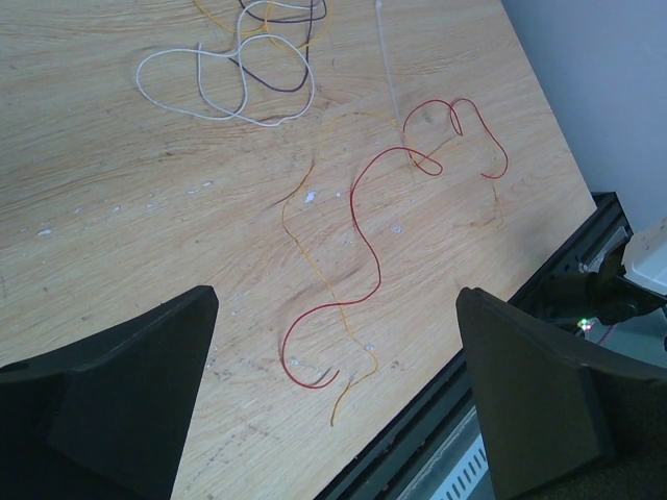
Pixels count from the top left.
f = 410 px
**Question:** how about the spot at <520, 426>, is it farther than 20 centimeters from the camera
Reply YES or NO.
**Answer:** NO

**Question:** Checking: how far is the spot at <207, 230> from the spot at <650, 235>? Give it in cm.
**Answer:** 47.6 centimeters

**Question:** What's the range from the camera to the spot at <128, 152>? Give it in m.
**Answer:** 0.344 meters

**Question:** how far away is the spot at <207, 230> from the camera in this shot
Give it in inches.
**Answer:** 14.4 inches

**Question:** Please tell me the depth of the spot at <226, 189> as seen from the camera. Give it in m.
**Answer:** 0.383 meters

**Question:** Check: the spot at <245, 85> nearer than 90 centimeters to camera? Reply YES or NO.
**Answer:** YES

